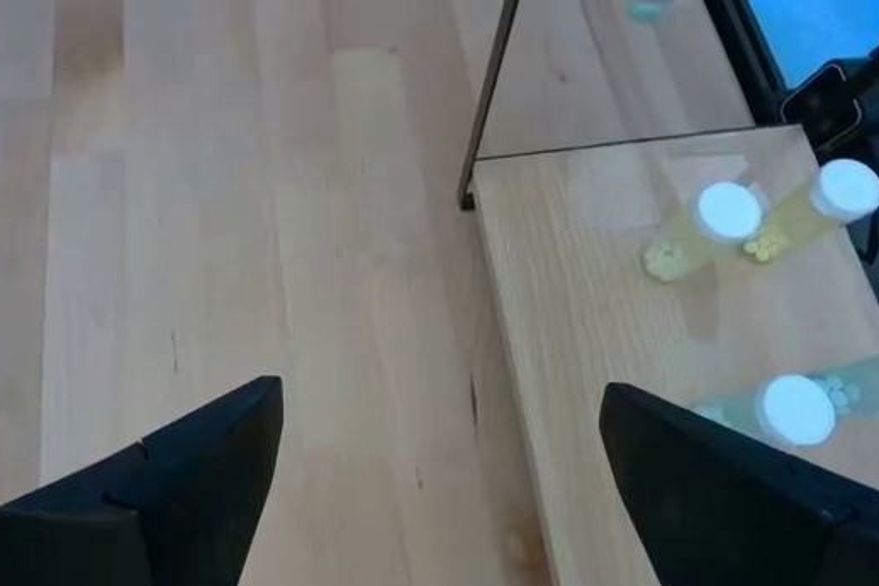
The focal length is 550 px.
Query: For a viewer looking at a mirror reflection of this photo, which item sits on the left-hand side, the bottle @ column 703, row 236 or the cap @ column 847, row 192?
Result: the cap
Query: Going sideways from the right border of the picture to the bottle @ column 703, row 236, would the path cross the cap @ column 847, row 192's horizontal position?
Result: yes
